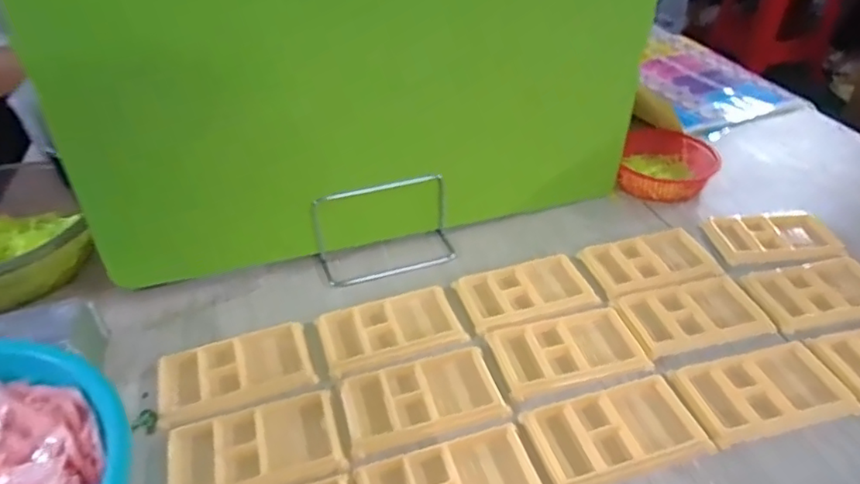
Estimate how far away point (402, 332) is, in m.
0.581
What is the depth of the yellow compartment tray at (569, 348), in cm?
56.3
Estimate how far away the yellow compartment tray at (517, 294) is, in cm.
61.5
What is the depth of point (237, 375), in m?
0.543
